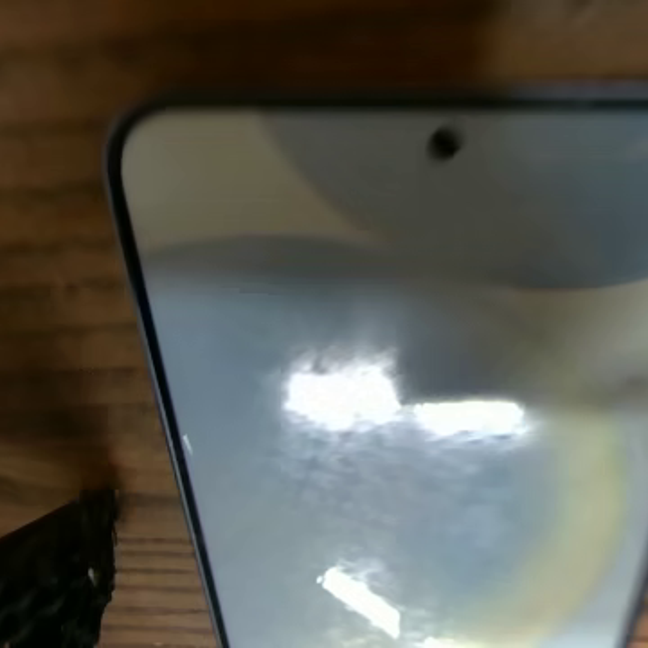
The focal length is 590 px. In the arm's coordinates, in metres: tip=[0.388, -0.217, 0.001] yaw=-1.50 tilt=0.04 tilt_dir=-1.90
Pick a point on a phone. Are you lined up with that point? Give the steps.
Phone: at (438, 269)
Spot straight below the gripper: (392, 531)
Error right in the picture: about 0.005 m
Error up in the picture: about 0.047 m
Picture right, in the arm's axes = (cos(yaw), sin(yaw)) = (cos(-1.50), sin(-1.50)) = (0.071, -0.997)
Picture up, in the arm's axes = (-sin(yaw), cos(yaw)) = (0.997, 0.071)
Move = error right * picture right + error up * picture up = 0.005 * (0.071, -0.997) + 0.047 * (0.997, 0.071) = (0.047, -0.002) m
New position = tip + move = (0.388, -0.217) + (0.047, -0.002) = (0.435, -0.219) m
Distance to move = sqrt(0.047^2 + (-0.002)^2) = 0.047 m
Lined up (within 0.02 m)? 0.047 >= 0.02, so no
